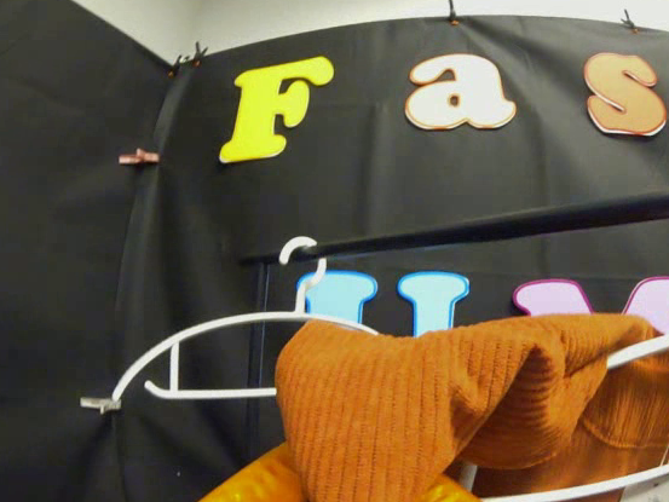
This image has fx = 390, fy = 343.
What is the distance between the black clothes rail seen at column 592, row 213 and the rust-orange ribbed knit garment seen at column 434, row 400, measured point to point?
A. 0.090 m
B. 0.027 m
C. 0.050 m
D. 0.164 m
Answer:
D. 0.164 m
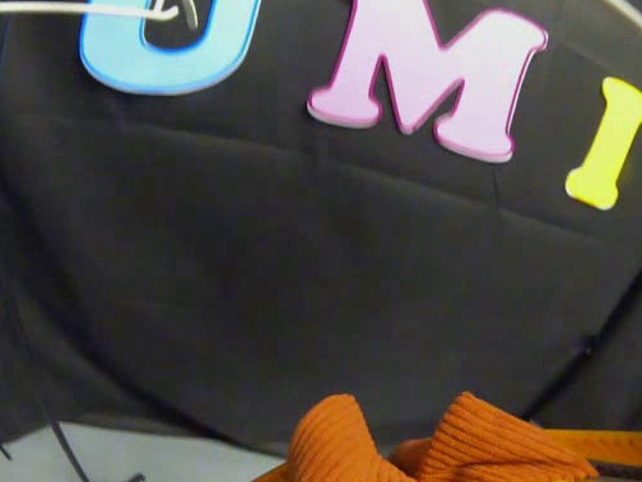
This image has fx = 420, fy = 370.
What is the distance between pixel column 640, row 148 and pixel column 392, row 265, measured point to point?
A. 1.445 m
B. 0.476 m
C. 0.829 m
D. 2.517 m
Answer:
B. 0.476 m
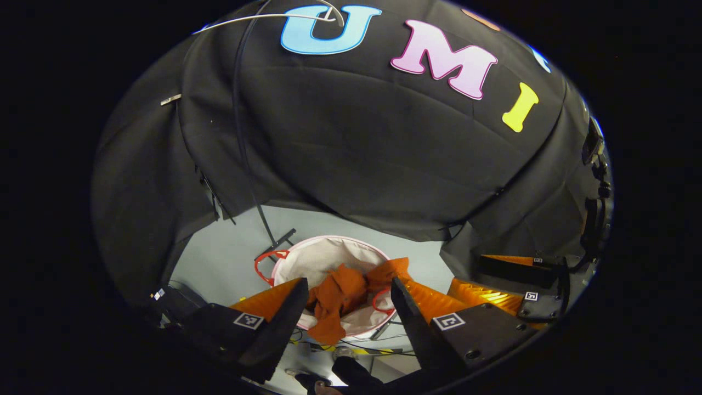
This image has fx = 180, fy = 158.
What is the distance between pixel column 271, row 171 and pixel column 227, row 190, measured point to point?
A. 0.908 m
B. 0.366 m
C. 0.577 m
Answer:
B. 0.366 m
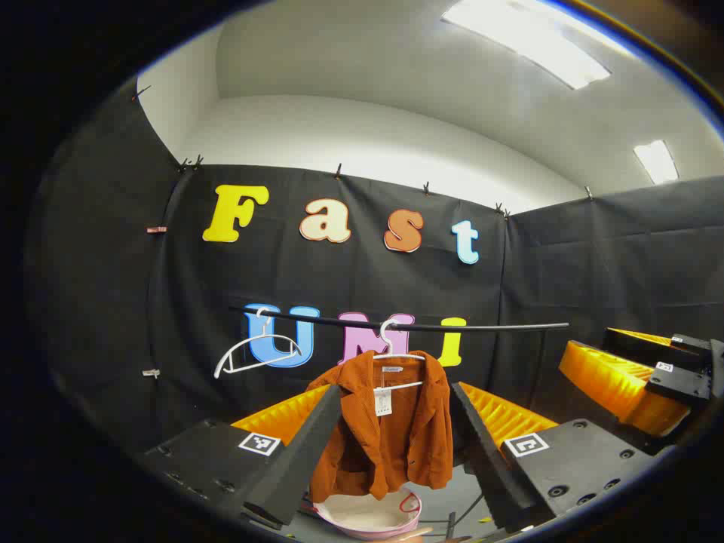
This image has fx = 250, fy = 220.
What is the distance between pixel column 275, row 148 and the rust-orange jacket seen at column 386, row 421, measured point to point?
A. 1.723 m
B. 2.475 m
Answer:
A. 1.723 m
